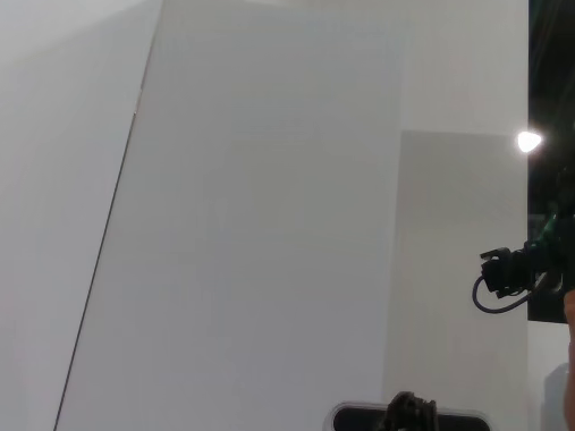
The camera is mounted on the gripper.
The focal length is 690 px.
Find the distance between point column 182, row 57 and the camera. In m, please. 1.033 metres.
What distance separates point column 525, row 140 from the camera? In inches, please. 75.7 inches.
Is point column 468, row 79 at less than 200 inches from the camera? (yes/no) Yes.
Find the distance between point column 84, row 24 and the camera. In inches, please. 32.9 inches.
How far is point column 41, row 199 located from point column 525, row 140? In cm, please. 149.7 centimetres.
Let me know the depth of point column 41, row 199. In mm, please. 766 millimetres.
